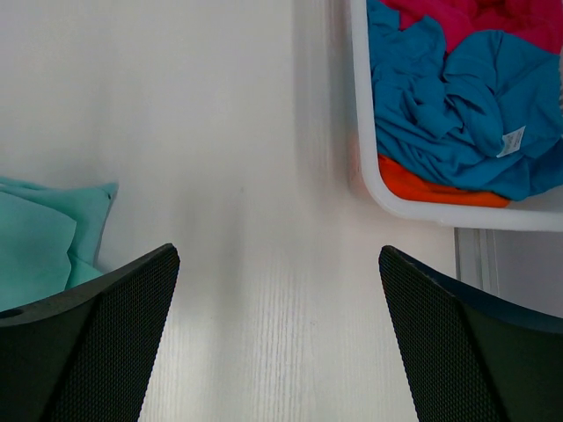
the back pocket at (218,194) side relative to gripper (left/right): can't see any back pocket
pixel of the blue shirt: (457,115)
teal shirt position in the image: (35,251)
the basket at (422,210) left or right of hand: right
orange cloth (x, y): (431,186)
